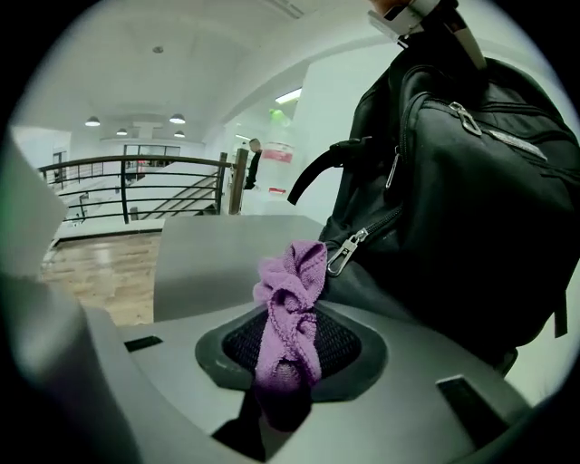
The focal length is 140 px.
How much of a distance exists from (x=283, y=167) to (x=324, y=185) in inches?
10.82

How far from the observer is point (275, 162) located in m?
0.731

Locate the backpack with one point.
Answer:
(453,209)

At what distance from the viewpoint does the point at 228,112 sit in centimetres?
225.0

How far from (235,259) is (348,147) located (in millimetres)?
339

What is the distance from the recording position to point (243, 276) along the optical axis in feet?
0.943

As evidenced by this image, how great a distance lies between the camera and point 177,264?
249mm

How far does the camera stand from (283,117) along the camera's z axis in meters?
0.646

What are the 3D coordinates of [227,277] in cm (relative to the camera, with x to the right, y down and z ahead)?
(-14.4, 9.7, 27.0)

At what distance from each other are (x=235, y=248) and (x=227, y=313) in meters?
0.337

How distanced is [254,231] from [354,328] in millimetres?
502

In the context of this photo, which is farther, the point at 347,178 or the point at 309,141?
the point at 309,141

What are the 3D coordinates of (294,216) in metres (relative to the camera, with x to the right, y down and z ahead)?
(0.009, -0.110, 0.880)

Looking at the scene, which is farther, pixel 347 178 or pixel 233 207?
pixel 233 207

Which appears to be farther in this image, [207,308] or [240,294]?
[240,294]

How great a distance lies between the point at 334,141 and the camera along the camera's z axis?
71.8 centimetres

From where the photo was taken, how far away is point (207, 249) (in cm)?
33.8

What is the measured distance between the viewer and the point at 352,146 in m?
0.144

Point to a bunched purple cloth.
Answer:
(293,304)
